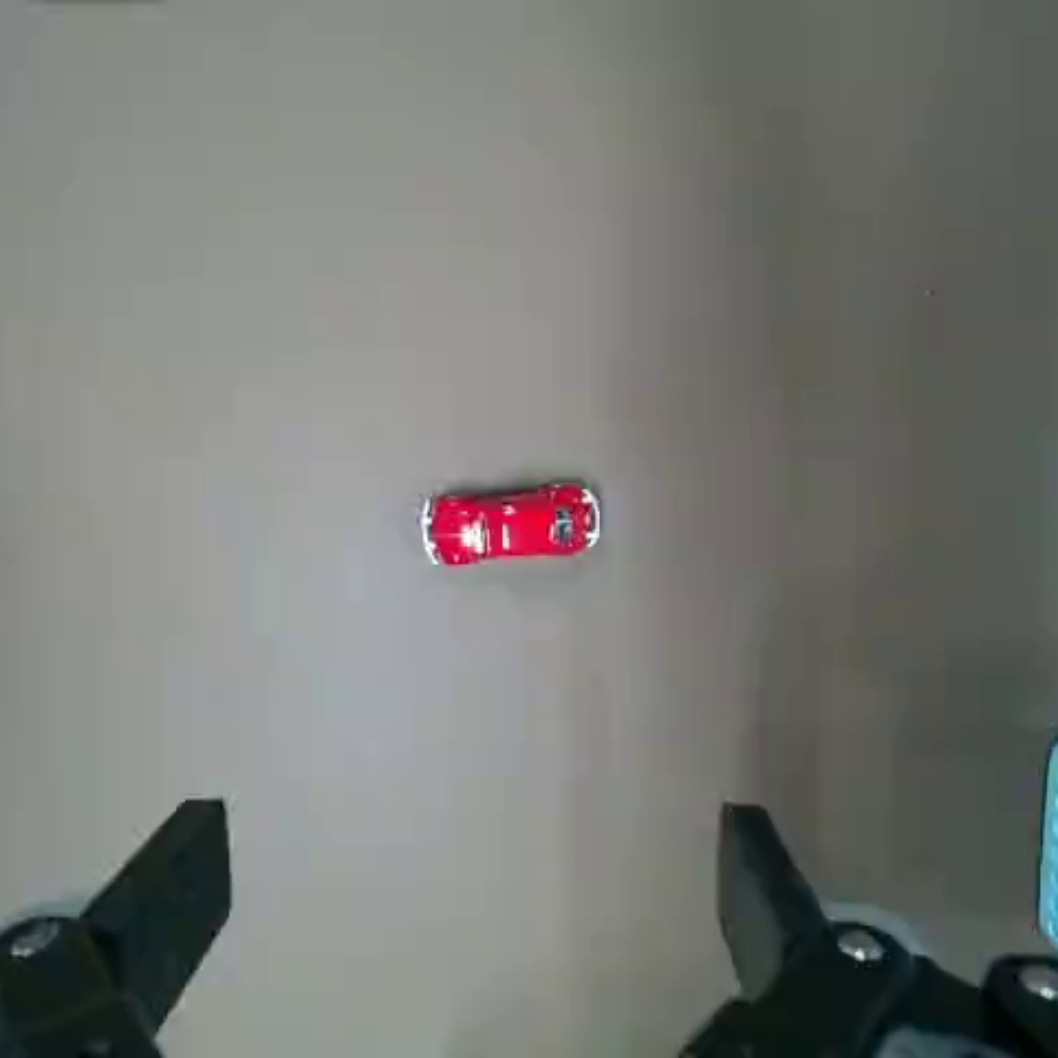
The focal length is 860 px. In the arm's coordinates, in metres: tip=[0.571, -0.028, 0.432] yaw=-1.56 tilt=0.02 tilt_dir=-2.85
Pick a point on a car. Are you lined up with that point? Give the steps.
Car: pixel (510, 527)
Going straight down, the gripper lands at: (518, 530)
Offset right in the image: about -0.006 m
Offset up in the image: about 0.001 m
Image right, in the arm's axes = (cos(yaw), sin(yaw)) = (cos(-1.56), sin(-1.56)) = (0.011, -1.000)
Image up, in the arm's axes = (-sin(yaw), cos(yaw)) = (1.000, 0.011)
Move = offset right * image right + offset up * image up = -0.006 * (0.011, -1.000) + 0.001 * (1.000, 0.011) = (0.001, 0.006) m
Target = tip + move = (0.571, -0.028) + (0.001, 0.006) = (0.572, -0.022) m
Distance to move = sqrt(0.001^2 + 0.006^2) = 0.006 m
Lined up (within 0.02 m)? 0.006 < 0.02, so yes
